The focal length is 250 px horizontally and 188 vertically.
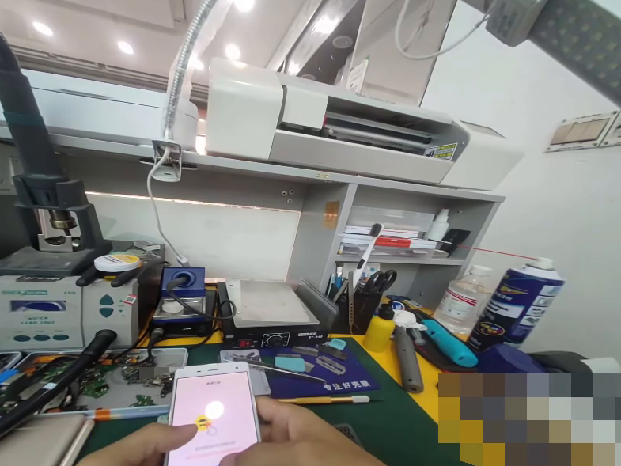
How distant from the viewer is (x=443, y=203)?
638 mm

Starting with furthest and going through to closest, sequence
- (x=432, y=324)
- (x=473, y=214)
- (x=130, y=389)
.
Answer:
(x=473, y=214), (x=432, y=324), (x=130, y=389)

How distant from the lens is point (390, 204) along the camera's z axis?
1.917 feet

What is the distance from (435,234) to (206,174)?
1.710 ft

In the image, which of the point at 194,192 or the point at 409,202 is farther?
the point at 409,202

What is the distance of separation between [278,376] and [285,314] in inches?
4.28

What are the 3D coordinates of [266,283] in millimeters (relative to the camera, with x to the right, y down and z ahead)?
(-97, 142, 518)

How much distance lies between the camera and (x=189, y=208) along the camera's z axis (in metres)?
0.51

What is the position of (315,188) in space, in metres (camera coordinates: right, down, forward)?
(0.004, -0.119, 0.536)

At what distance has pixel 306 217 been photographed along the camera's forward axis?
582 millimetres

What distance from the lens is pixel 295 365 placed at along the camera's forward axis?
12.65 inches

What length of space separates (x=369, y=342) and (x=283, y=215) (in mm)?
357

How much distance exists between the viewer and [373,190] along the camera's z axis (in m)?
0.56

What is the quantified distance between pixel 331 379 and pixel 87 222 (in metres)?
0.42

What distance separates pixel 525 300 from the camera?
0.43 metres

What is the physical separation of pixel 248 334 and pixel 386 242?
12.12 inches

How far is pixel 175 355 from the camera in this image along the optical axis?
11.49 inches

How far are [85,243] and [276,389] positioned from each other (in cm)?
34.6

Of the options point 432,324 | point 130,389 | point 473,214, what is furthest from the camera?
point 473,214

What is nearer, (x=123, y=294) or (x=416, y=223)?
(x=123, y=294)

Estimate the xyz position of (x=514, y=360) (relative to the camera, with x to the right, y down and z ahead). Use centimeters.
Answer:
(27.8, 23.5, 38.0)

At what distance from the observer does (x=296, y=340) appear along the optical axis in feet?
1.20

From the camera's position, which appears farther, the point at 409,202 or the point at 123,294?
the point at 409,202
